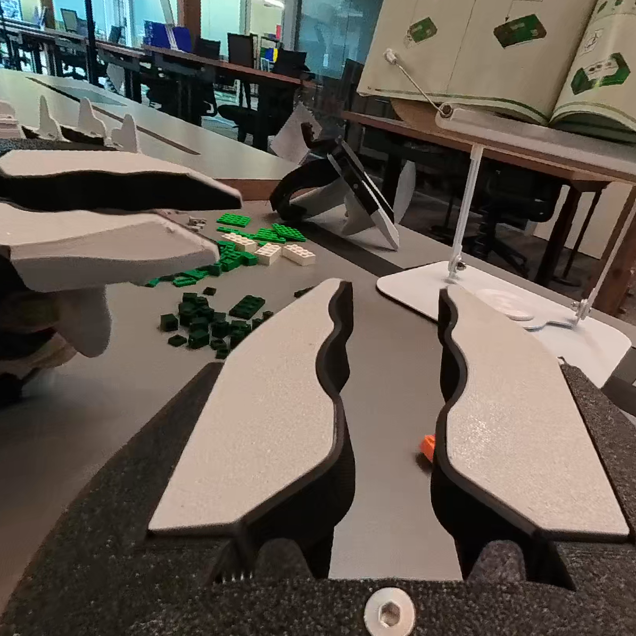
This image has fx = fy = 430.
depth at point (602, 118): 27.6 cm
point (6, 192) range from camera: 18.6 cm
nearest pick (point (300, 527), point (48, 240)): Point (300, 527)
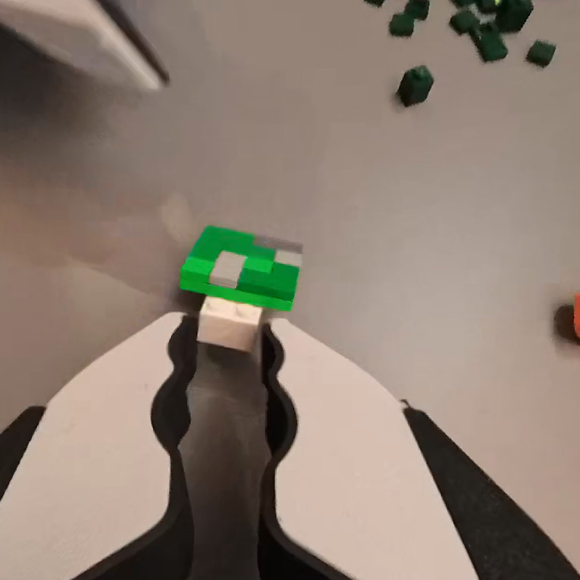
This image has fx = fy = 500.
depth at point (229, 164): 18.3 cm
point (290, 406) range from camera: 9.3 cm
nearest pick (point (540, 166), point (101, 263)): Point (101, 263)
